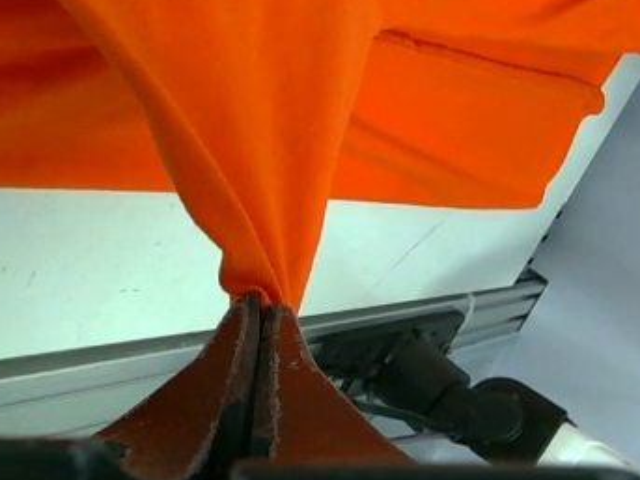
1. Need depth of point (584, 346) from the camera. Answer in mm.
802 mm, roughly.
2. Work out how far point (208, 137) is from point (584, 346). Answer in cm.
71.7 cm or so.
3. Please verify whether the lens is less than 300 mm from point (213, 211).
Yes.
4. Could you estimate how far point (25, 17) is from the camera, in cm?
Maybe 22.9 cm.
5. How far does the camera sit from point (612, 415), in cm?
Roughly 78.8 cm.
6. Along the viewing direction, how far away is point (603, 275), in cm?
That's 78.5 cm.
